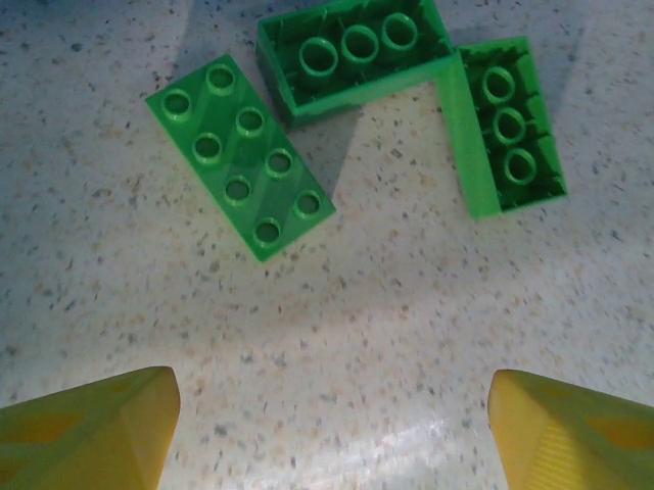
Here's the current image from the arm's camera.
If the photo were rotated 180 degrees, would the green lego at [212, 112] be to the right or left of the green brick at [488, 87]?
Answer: Right.
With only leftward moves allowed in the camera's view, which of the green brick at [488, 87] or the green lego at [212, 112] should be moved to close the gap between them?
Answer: The green brick.
